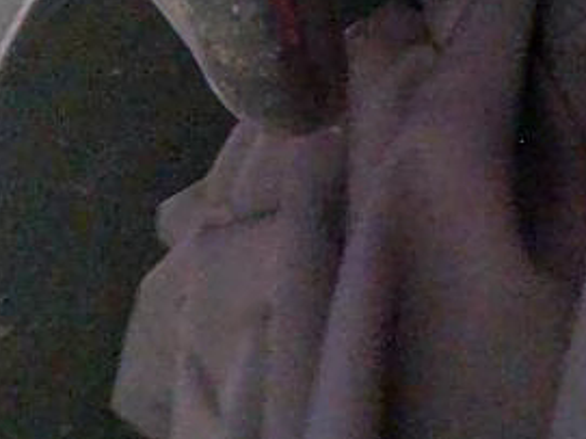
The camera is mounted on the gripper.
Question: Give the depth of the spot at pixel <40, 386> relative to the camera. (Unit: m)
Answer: 0.303 m

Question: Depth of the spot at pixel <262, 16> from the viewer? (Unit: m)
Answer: 0.074 m

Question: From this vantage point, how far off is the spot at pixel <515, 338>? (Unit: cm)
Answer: 12.6 cm

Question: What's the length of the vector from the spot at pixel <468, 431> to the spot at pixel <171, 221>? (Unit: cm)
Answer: 19.5 cm

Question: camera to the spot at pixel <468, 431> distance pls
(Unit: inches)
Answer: 4.8 in

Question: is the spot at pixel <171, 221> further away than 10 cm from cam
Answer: Yes

